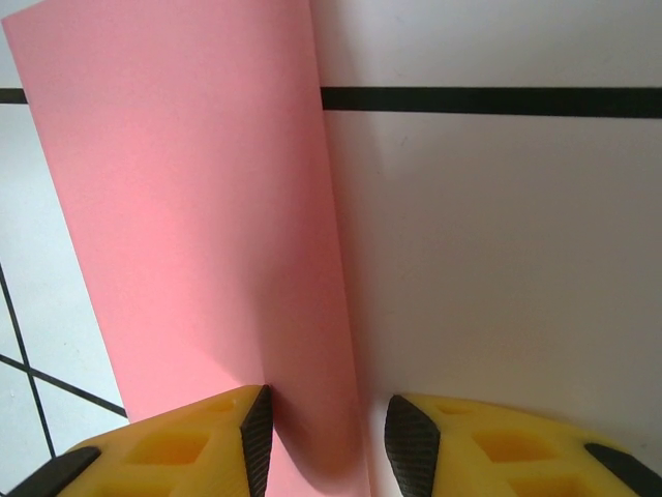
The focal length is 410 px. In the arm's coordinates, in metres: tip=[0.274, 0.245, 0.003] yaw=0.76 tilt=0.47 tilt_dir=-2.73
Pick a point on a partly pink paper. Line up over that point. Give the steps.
Partly pink paper: pixel (176, 108)
Going straight down, the gripper lands at: (339, 403)
Error right in the image ≈ -0.031 m
Error up in the image ≈ 0.065 m
Image right, in the arm's axes = (cos(yaw), sin(yaw)) = (cos(0.76), sin(0.76)) = (0.725, 0.689)
Image up, in the arm's axes = (-sin(yaw), cos(yaw)) = (-0.689, 0.725)
Move = error right · image right + error up · image up = -0.031 · (0.725, 0.689) + 0.065 · (-0.689, 0.725) = (-0.067, 0.026) m
New position = tip + move = (0.274, 0.245) + (-0.067, 0.026) = (0.207, 0.271) m
Distance to move = √((-0.067)² + 0.026²) = 0.072 m
Already lined up (within 0.02 m)? 0.072 ≥ 0.02, so no
